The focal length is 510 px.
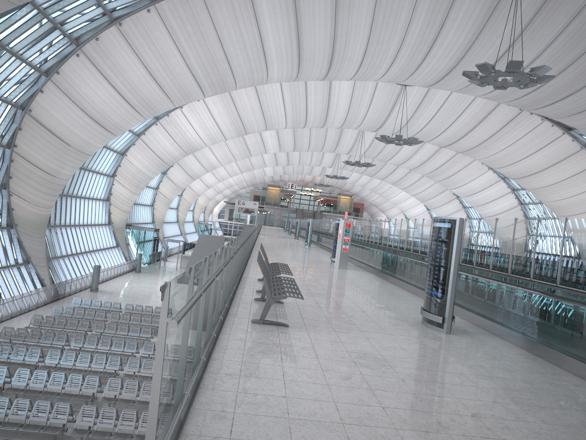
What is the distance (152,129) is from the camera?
146 feet

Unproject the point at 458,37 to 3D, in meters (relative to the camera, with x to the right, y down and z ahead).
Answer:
(9.15, -10.10, 28.12)

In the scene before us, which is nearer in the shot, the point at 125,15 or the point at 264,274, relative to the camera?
the point at 264,274

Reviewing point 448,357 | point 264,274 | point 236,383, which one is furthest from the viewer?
point 264,274

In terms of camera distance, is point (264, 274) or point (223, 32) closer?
point (264, 274)

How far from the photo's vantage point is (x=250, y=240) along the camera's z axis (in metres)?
20.2

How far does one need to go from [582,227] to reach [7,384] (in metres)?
17.4

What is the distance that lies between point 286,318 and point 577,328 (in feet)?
13.1

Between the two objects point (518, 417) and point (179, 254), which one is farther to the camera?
point (179, 254)

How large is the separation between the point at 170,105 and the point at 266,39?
8.11m

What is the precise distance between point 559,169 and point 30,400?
48025 millimetres

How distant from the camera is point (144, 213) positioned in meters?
62.3

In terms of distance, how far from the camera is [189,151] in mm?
49717

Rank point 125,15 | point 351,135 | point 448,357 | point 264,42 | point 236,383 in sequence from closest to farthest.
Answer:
point 236,383 < point 448,357 < point 125,15 < point 264,42 < point 351,135

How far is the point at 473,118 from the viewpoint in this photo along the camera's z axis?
4583cm

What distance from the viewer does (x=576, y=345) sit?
21.6ft

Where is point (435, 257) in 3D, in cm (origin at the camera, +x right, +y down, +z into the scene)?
(241, 63, 858)

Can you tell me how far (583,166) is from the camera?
153ft

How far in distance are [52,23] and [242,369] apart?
22.5 meters

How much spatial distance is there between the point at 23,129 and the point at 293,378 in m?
27.5

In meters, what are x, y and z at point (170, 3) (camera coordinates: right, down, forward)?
(-5.96, -10.57, 24.76)

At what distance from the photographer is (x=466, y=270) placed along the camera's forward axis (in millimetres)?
13473

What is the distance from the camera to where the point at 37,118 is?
89.8 ft
